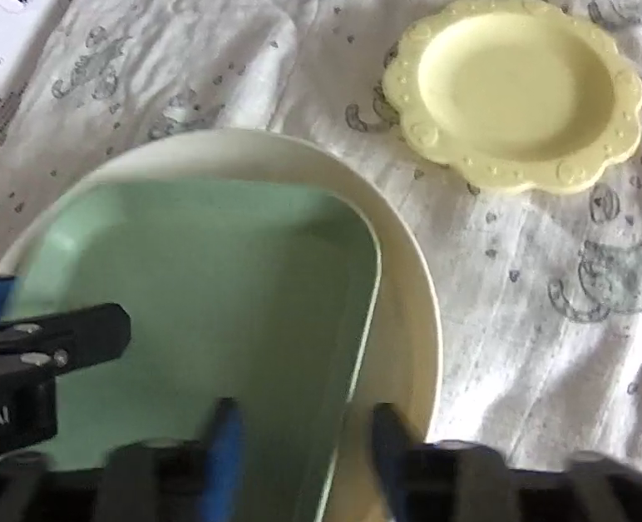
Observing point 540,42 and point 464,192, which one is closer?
point 464,192

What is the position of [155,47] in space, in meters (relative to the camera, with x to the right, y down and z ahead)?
(-0.086, -0.112, 0.303)

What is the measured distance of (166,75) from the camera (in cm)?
29.1

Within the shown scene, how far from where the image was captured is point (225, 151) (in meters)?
0.23

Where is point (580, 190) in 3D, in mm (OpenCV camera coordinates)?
(88, -24, 196)

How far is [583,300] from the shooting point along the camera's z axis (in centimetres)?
18.1

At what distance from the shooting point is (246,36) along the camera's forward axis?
0.943 feet

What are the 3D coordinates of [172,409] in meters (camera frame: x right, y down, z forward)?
(-0.048, 0.048, 0.191)

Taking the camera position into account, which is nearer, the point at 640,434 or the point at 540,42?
the point at 640,434

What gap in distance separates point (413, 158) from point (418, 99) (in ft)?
0.07

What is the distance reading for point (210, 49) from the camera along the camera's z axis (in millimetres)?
292

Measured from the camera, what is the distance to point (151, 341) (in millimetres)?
208

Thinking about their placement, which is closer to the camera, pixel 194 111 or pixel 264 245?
pixel 264 245

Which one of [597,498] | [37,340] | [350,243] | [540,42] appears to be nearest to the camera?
[597,498]

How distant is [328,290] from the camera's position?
0.19 meters

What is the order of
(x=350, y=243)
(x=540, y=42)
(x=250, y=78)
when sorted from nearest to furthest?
(x=350, y=243) < (x=540, y=42) < (x=250, y=78)

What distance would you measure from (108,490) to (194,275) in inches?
5.58

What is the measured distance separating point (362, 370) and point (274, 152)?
0.09 meters

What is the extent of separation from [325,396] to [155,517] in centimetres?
10.8

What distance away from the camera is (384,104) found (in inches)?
9.45

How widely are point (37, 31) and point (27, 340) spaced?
319mm

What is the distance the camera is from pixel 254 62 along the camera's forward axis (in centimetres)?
26.9

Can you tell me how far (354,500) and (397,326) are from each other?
5.1cm
